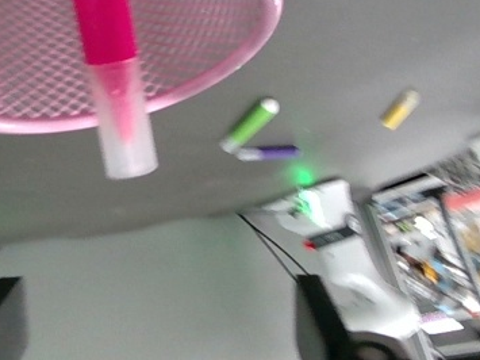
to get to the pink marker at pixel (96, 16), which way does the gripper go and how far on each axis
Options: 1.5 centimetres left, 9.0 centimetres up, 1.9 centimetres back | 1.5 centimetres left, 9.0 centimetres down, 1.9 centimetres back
1.5 centimetres left, 9.0 centimetres up, 1.9 centimetres back
